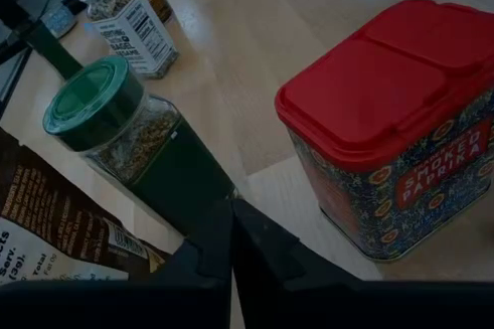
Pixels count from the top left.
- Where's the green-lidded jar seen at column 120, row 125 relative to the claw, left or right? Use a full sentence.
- Aligning the TCP with the green-lidded jar requires a shift to the left.
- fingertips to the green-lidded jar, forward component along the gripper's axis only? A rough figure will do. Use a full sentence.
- Projected onto the approach axis, the distance from the fingertips to the green-lidded jar comes to 29mm.
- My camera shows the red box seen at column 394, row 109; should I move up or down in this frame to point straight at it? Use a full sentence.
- Per the wrist feed, pointing the jaws at the red box needs a move up.
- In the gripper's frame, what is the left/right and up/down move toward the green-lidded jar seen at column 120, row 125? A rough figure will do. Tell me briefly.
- Go 42mm to the left and 22mm up.
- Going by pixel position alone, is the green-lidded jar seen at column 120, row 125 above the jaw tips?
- Yes.
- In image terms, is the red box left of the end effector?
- No.
